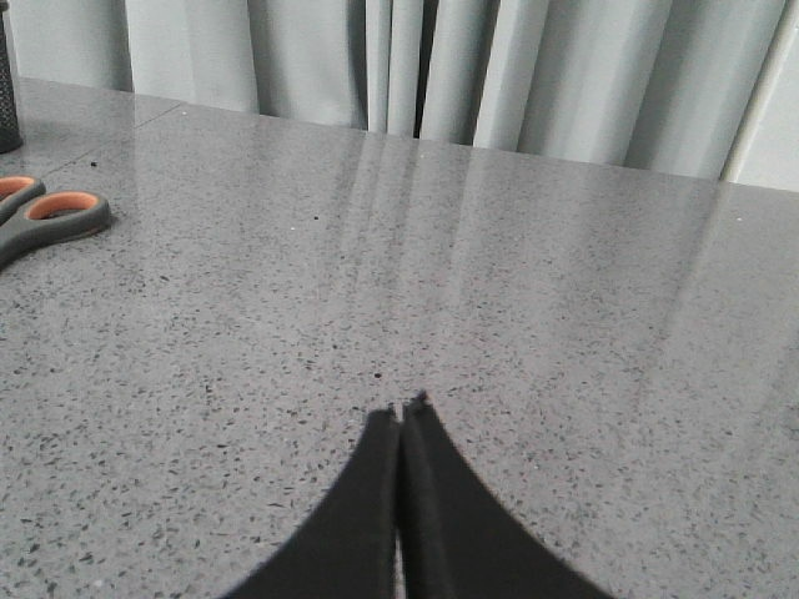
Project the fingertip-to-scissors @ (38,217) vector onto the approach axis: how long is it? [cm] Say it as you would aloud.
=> twenty-four centimetres
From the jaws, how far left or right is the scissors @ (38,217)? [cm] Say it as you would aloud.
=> left: twenty centimetres
